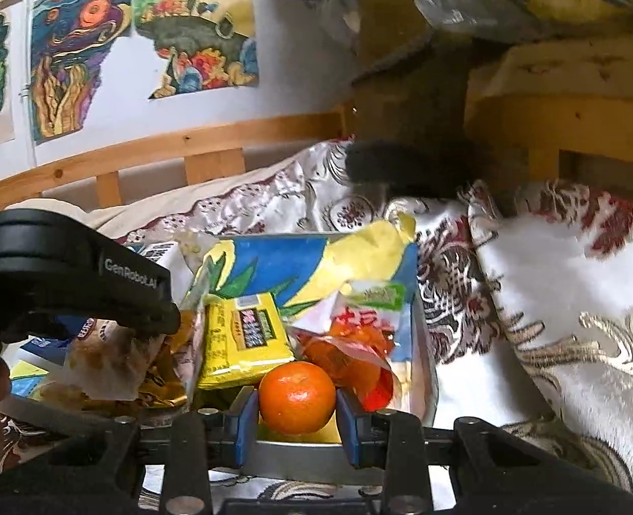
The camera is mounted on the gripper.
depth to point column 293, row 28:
74.4 cm.
